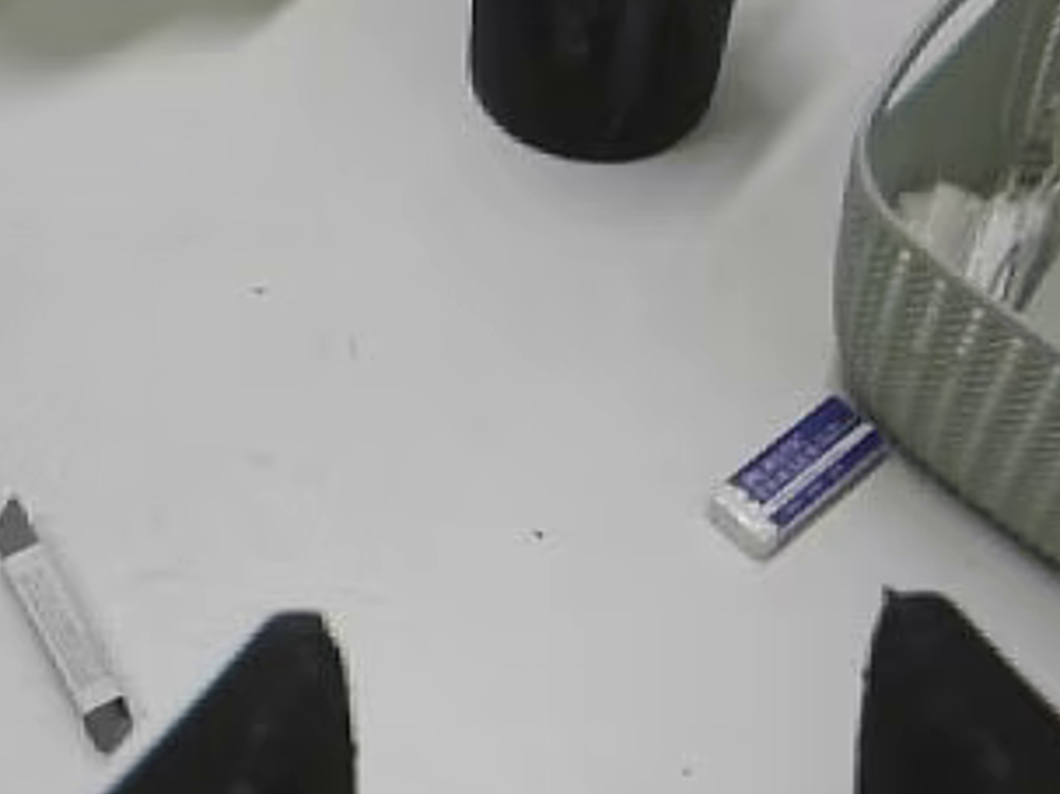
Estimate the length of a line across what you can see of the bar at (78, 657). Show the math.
True size ≈ 6.4 cm
Opposite edges: (0, 510), (124, 742)
Apparent size = sqrt((124 - 0)^2 + (742 - 510)^2) = 263 px
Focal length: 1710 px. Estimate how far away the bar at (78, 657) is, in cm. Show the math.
Depth = focal length * true size / apparent size = 1710 * 6.4 / 263 = 41.6 cm
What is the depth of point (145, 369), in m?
0.45
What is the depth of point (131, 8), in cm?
51.6
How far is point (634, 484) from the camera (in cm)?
44.5
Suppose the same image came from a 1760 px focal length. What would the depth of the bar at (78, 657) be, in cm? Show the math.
Depth = focal length * true size / apparent size = 1760 * 6.4 / 263 = 42.8 cm
